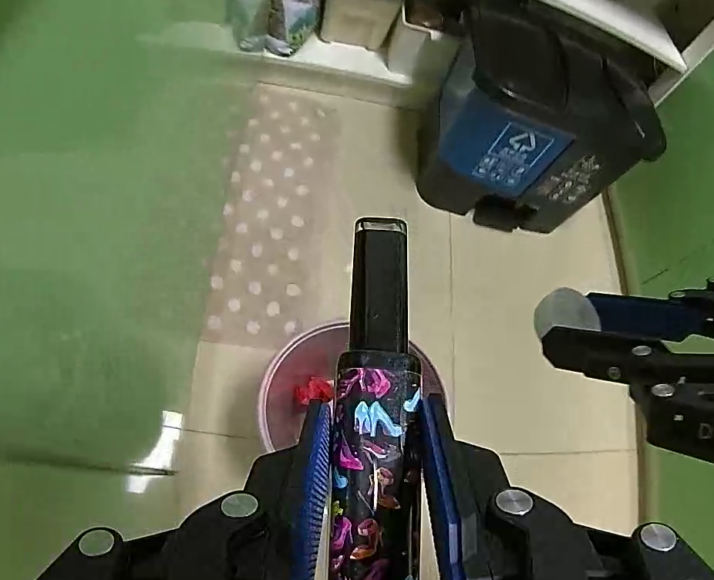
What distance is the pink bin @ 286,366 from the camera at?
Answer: 54.5 cm
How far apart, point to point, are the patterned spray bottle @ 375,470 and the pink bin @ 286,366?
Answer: 44.8 cm
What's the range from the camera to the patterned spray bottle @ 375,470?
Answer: 10.8 cm
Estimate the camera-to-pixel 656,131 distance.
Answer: 71.7 cm
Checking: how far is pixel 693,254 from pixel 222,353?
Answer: 94.2 cm
